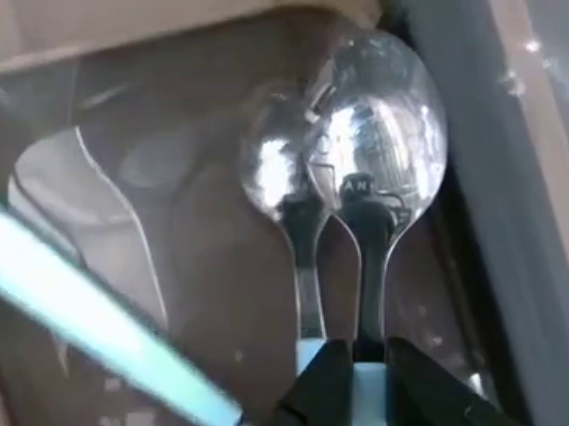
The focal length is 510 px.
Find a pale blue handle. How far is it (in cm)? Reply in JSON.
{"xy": [64, 298], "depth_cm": 11.8}
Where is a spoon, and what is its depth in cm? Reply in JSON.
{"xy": [358, 150], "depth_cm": 11.0}
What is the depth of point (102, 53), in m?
0.13
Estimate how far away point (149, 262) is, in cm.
13.5
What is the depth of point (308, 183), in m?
0.12
